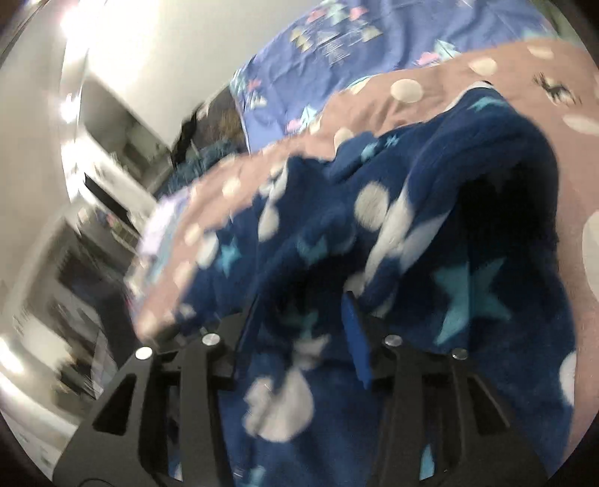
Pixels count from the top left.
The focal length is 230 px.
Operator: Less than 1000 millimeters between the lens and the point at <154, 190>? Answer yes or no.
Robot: No.
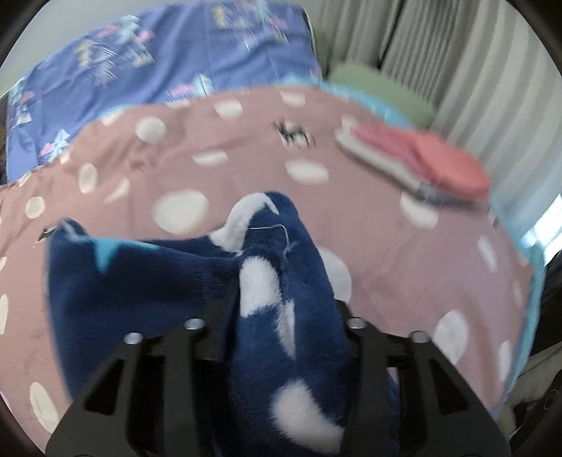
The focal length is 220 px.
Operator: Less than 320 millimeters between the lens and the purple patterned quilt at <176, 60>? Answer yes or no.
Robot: No.
